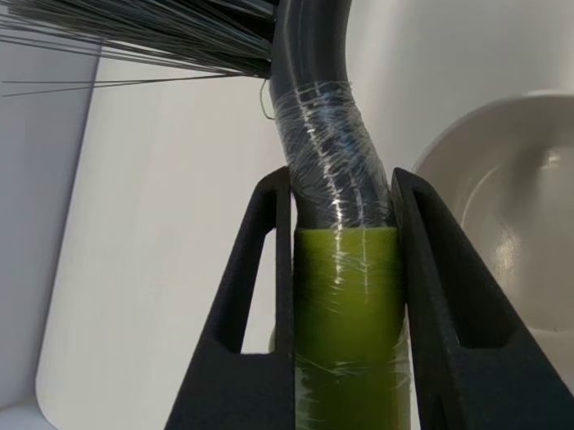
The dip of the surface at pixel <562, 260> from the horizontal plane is 1°.
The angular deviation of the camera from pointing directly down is 33°.
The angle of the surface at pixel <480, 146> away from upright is 12°.
